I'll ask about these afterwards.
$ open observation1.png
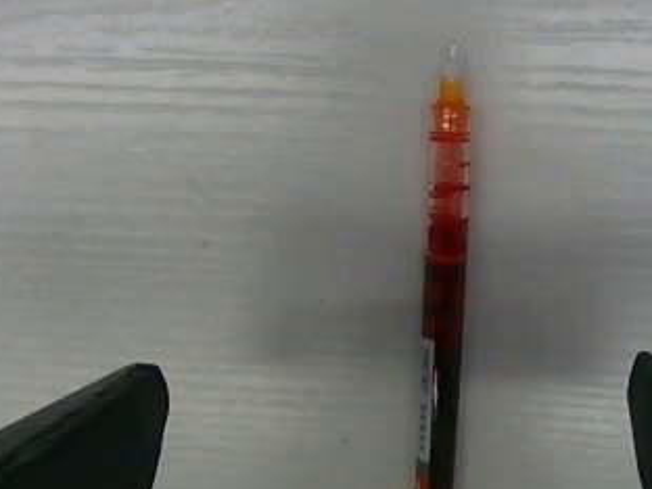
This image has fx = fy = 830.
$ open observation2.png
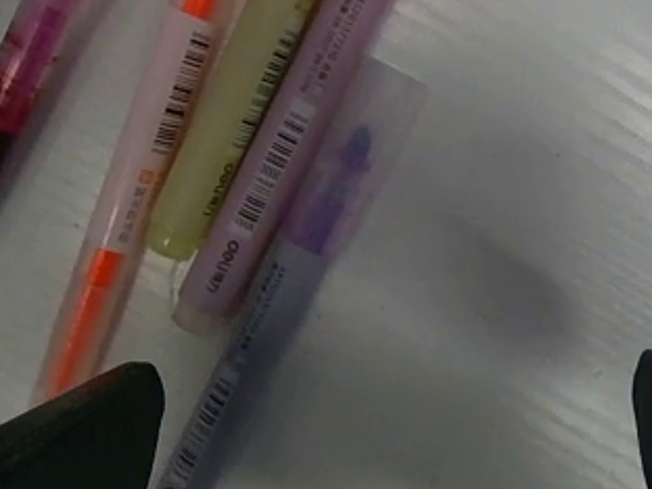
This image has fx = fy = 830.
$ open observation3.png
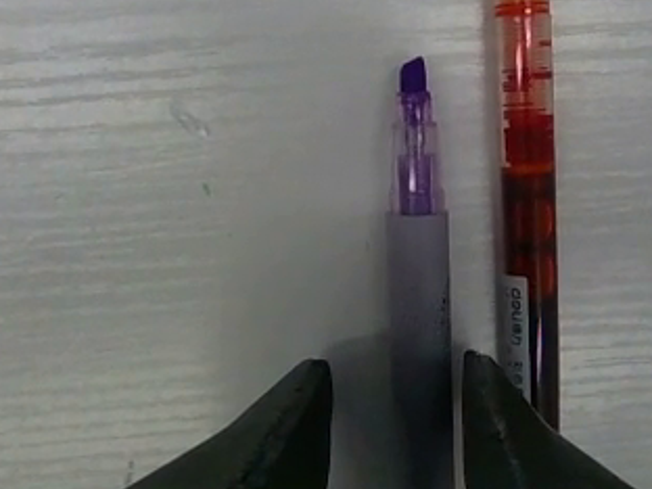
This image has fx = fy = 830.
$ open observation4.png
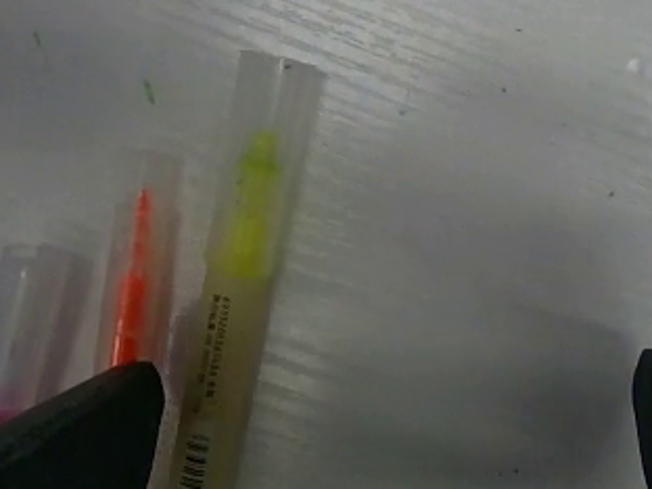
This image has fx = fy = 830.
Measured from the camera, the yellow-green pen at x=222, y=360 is 0.159 meters away.
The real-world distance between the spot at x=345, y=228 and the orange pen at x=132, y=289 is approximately 0.042 meters.
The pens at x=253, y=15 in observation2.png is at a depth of 0.158 meters.
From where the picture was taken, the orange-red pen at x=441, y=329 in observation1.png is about 0.187 meters away.
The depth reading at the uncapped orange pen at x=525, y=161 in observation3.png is 0.140 meters.
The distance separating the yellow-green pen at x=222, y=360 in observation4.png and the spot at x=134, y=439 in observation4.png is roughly 0.025 meters.
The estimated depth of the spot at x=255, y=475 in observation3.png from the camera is 0.093 meters.
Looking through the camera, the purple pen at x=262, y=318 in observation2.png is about 0.172 meters away.
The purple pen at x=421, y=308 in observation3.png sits 0.143 meters from the camera.
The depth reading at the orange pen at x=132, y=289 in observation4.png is 0.160 meters.
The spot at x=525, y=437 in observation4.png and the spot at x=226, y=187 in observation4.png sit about 0.073 meters from each other.
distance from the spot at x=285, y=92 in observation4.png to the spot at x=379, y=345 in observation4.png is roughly 0.049 meters
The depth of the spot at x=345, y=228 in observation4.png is 0.153 meters.
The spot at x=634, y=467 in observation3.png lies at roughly 0.155 meters from the camera.
